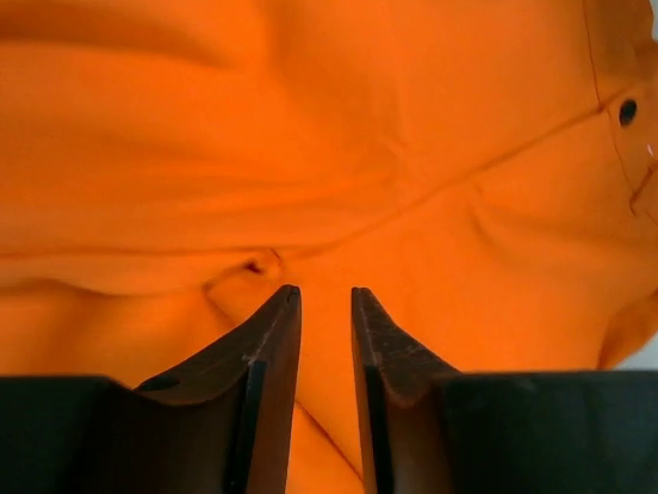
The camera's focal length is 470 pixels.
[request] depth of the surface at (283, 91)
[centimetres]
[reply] Approx. 26.1cm
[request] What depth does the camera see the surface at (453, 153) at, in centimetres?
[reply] Approx. 29.6cm
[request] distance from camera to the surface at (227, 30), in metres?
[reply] Approx. 0.247m
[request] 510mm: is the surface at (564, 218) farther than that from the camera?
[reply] Nope
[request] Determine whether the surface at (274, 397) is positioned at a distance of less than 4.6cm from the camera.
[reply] Nope
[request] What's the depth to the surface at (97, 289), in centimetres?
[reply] Approx. 22.7cm
